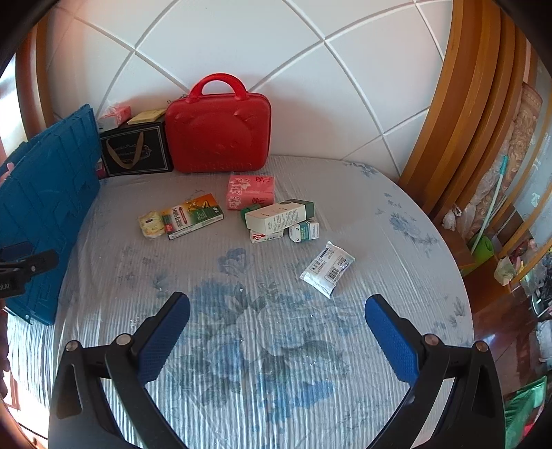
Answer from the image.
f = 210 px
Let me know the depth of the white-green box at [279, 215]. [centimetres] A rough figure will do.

42 cm

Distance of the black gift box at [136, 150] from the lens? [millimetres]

520 mm

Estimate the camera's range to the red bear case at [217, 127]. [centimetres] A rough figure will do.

48 cm

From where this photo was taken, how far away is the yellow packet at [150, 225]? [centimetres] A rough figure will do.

44 cm

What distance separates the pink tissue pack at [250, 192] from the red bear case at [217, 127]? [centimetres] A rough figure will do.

20 cm

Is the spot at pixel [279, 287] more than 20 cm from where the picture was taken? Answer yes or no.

yes

